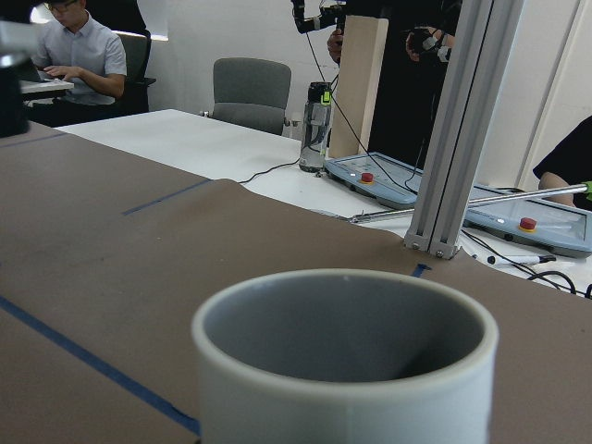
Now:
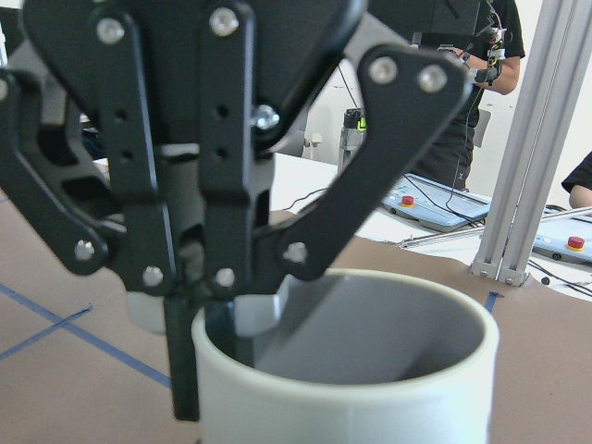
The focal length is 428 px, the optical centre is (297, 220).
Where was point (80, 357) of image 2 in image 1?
out of view
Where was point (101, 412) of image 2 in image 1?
out of view
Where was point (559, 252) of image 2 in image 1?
[510, 232]
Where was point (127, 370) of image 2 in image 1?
[20, 327]
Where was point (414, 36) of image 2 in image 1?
[384, 10]
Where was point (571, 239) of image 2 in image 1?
[523, 220]
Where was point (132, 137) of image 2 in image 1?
out of view
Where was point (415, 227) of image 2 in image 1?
[372, 204]
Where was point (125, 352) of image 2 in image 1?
[23, 310]
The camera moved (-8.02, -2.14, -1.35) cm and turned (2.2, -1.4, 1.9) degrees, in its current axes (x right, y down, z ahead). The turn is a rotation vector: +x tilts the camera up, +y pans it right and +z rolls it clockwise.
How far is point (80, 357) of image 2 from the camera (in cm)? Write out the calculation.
Same point in image 1: out of view, so can't triangulate
Estimated depth ≈ 42.1 cm
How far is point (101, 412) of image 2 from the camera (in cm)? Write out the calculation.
Same point in image 1: out of view, so can't triangulate
Estimated depth ≈ 36.4 cm
